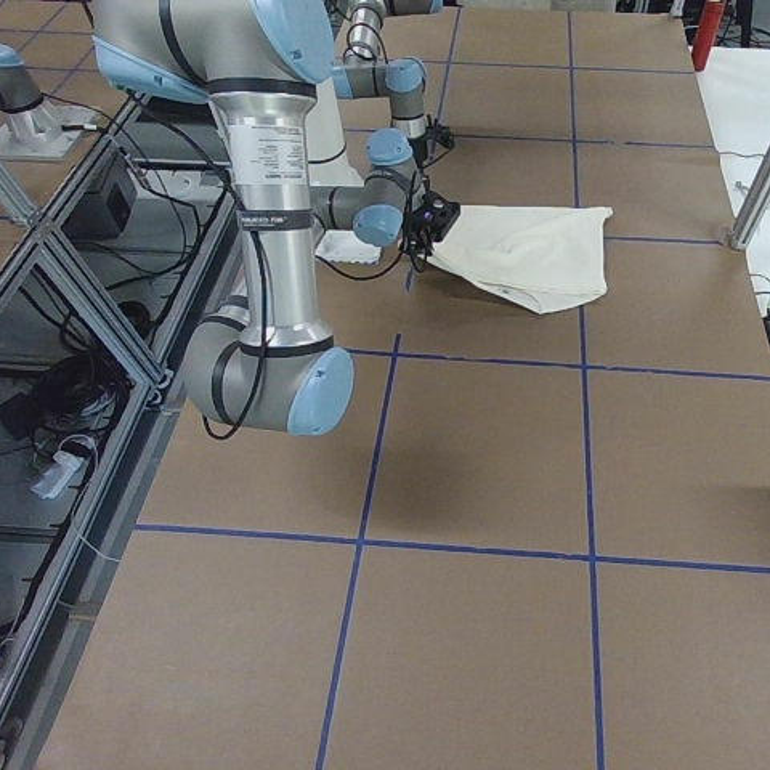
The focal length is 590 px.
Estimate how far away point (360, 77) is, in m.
1.37
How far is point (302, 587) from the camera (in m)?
0.98
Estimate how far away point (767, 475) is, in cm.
109.4
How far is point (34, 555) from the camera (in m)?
1.73
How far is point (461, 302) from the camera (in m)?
1.34
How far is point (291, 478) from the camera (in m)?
1.09
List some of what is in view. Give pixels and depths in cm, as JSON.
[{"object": "red fire extinguisher", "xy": [703, 47], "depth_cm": 206.6}]
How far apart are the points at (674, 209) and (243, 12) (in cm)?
119.6
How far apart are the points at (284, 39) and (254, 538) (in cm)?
77.6
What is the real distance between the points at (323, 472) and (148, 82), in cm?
67.5
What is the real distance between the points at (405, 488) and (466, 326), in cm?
39.7
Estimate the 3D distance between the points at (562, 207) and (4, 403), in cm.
195.6
